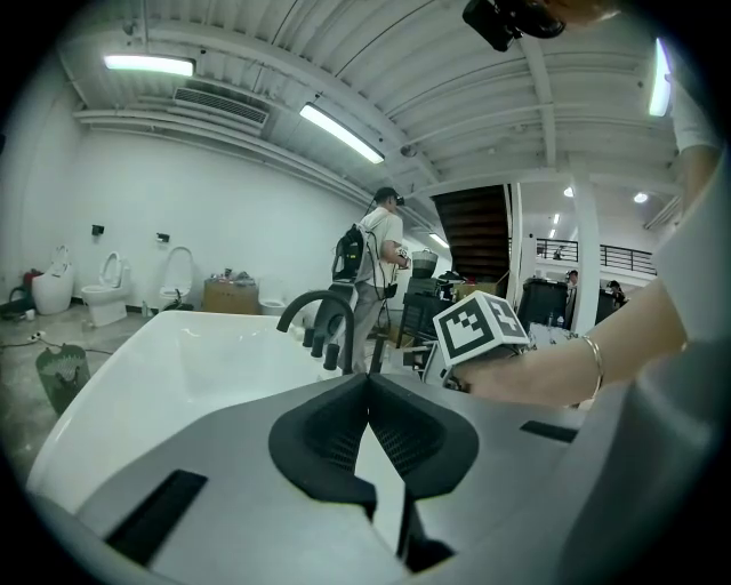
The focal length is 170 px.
[request] Please determine whether the spot at pixel (x=224, y=319) is closer to the camera than the spot at pixel (x=241, y=207).
[reply] Yes.
[request] Please determine whether the spot at pixel (x=326, y=178) is closer to the camera than the spot at pixel (x=218, y=309).
[reply] No.
[request] Please determine whether the spot at pixel (x=486, y=286) is closer to the camera than the spot at pixel (x=279, y=367).
[reply] No.
[request] Are the camera and the spot at pixel (x=470, y=253) separated by more than 200 centimeters?
[reply] Yes.
